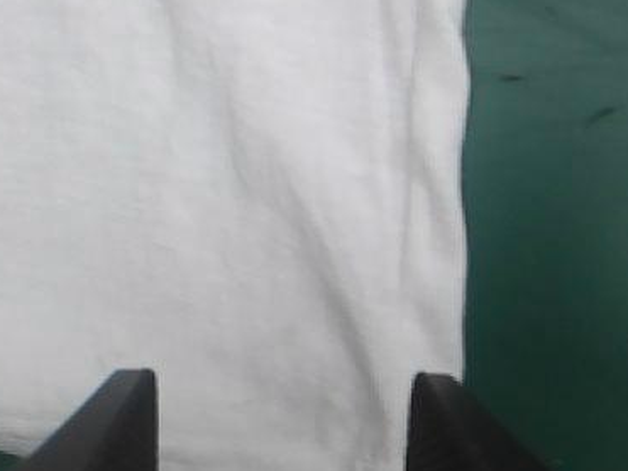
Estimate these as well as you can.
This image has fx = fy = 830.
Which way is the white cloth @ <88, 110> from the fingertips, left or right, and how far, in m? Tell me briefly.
About 0.045 m left, I think.

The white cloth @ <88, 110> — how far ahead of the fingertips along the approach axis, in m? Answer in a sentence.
That'd be 0.091 m.

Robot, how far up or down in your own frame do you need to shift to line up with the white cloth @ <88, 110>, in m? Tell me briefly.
Estimate: 0.025 m up.

